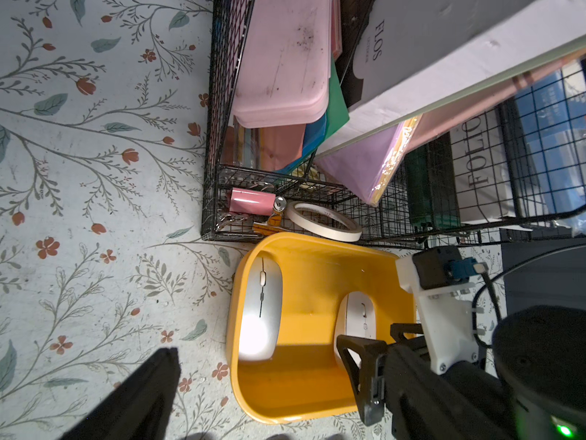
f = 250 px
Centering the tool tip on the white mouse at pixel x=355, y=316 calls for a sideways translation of 10.2 cm right.
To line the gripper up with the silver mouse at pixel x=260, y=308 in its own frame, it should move 2.0 cm left and 11.1 cm down.
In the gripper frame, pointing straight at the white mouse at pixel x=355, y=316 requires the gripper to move down.
